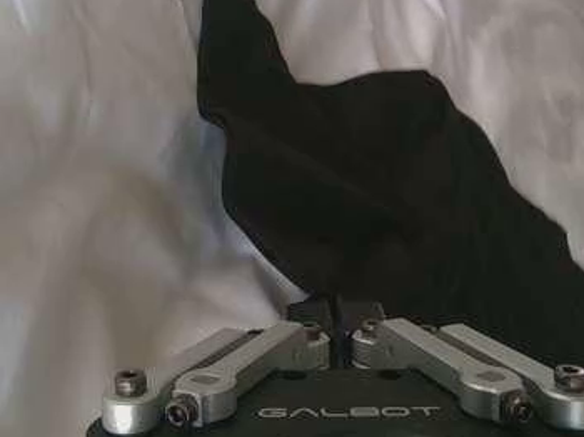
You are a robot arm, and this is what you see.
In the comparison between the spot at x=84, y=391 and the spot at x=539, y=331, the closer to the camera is the spot at x=84, y=391.
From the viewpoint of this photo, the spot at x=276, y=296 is 26.5 cm away.
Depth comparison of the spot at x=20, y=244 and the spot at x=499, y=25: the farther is the spot at x=499, y=25.
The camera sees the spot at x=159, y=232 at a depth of 22.9 cm.
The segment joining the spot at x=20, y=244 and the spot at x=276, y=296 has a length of 11.6 cm.
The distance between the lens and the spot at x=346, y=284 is 29.2 cm.
